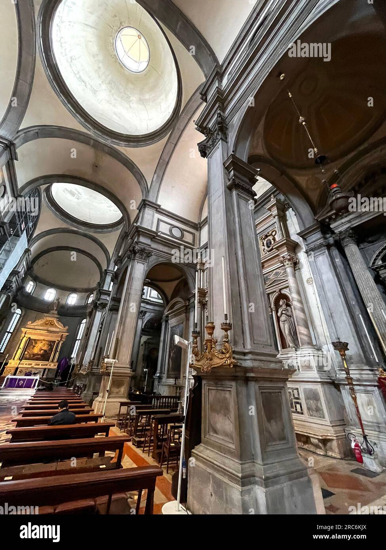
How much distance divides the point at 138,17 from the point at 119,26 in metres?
1.10

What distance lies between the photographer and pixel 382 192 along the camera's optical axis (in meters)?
4.86

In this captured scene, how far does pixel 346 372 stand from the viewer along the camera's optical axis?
388 cm

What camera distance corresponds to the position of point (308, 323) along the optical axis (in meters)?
5.22

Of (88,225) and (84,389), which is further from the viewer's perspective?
(88,225)

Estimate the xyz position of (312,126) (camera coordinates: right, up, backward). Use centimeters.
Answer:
(274, 342, -482)

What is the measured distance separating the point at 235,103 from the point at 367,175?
11.9ft

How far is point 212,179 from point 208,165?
1.56ft

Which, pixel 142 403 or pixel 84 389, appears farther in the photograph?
pixel 84 389

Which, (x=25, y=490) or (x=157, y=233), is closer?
(x=25, y=490)

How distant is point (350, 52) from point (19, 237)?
14350mm

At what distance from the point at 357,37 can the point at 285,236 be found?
3986 mm

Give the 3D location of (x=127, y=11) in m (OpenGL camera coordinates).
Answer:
(-2.69, 10.81, -8.61)

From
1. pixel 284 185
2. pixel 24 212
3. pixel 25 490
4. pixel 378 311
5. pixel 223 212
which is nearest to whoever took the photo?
pixel 25 490

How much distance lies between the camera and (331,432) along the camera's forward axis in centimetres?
393

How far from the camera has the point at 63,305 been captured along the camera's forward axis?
21953 mm

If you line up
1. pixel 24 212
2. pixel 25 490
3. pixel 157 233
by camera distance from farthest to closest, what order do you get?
pixel 24 212 → pixel 157 233 → pixel 25 490

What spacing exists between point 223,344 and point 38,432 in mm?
2590

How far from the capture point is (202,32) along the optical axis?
5367 millimetres

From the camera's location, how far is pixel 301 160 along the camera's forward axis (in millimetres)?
5422

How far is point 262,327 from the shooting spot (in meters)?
2.82

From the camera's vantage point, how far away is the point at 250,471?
6.26ft

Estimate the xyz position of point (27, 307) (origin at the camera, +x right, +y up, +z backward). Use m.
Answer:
(-15.58, -3.05, -19.83)
